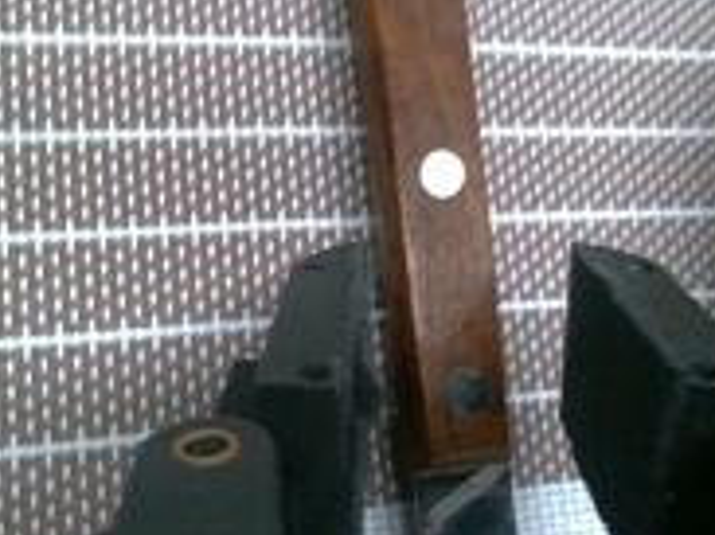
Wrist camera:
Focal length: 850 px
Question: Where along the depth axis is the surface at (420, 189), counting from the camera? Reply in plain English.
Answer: Around 9.9 centimeters.

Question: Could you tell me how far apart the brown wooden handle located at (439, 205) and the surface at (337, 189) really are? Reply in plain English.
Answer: ~2.1 centimeters

